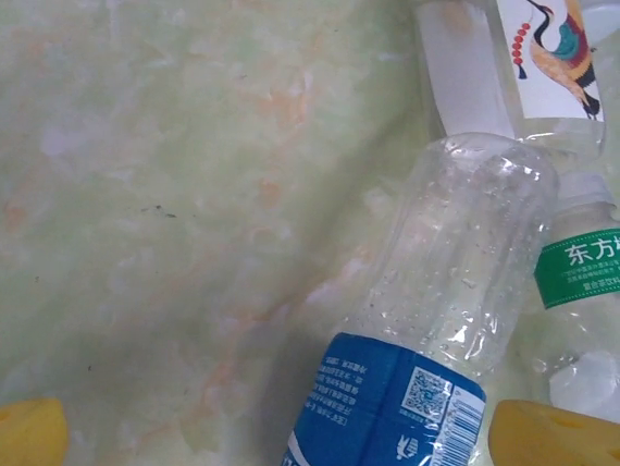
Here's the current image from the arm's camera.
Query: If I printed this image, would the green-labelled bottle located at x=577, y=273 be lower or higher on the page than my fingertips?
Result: higher
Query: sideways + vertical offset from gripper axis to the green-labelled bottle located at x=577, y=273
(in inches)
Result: 5.1 inches right, 0.9 inches down
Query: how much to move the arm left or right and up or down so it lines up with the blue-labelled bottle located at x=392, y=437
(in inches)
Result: 1.4 inches right, 1.6 inches down
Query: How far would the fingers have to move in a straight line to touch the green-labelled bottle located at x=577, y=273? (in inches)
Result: 6.4 inches
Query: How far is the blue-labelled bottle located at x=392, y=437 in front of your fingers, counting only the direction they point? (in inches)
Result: 0.9 inches
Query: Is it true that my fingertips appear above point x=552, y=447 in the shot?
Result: yes
